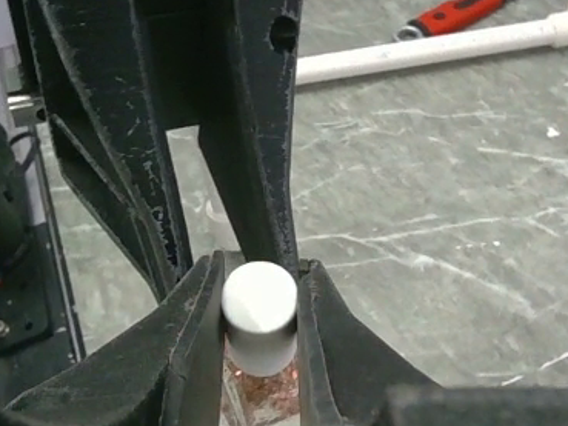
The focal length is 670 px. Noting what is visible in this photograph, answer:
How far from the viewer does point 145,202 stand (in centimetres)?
15.8

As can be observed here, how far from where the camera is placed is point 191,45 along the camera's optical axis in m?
0.173

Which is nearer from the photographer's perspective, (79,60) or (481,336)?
(79,60)

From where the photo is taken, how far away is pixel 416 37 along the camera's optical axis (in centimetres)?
68.3

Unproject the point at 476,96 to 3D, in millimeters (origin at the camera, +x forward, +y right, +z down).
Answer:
(630, 183, -111)

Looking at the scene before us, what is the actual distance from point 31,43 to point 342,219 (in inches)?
16.22

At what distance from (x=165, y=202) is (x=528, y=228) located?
43.4 centimetres

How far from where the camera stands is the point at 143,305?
0.528 m

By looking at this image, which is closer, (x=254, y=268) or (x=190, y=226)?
(x=254, y=268)

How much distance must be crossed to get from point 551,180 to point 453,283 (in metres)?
0.135

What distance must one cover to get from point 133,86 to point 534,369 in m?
0.394

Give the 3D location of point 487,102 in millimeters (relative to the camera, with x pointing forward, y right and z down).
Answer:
(625, 191, -105)

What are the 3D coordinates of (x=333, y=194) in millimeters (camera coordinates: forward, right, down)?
(575, 42, -16)

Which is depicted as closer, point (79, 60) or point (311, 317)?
point (311, 317)

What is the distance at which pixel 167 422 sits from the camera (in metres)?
0.075

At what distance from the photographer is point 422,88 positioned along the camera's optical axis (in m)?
0.645

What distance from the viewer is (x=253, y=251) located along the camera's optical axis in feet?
0.592

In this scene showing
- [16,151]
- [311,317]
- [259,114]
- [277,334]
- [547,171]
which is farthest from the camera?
[16,151]

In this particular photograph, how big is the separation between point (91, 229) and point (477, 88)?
382mm

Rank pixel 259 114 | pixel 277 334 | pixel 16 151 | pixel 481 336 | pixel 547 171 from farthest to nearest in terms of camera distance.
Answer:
1. pixel 16 151
2. pixel 547 171
3. pixel 481 336
4. pixel 259 114
5. pixel 277 334

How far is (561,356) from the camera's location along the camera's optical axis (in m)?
0.462

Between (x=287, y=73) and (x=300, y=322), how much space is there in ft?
0.252

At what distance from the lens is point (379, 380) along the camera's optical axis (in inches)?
3.17
